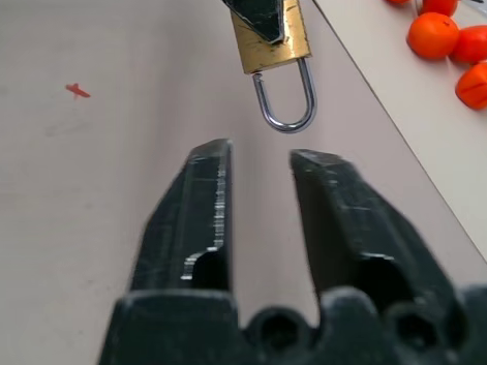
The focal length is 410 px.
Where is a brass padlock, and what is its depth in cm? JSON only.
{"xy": [269, 59], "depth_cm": 13.0}
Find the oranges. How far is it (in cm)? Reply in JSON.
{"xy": [434, 32], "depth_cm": 34.8}
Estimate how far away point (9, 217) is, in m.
0.20
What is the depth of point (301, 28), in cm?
13.0
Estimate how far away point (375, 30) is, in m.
0.36
